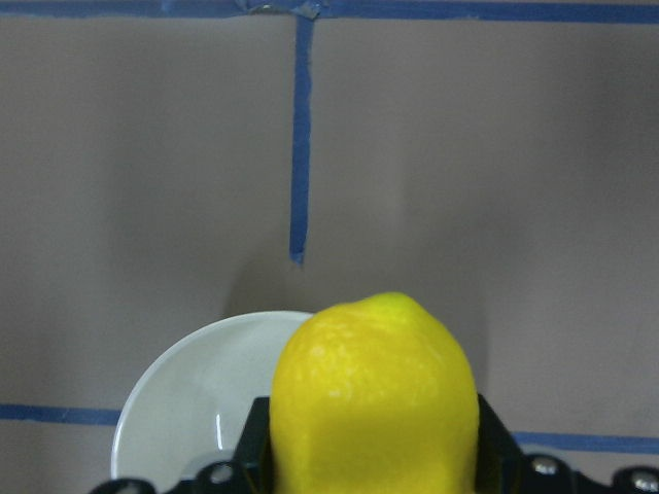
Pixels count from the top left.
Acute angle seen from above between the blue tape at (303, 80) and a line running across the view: 88°
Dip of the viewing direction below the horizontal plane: 84°
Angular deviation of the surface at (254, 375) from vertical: 82°
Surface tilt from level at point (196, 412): 65°
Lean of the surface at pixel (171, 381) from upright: 17°
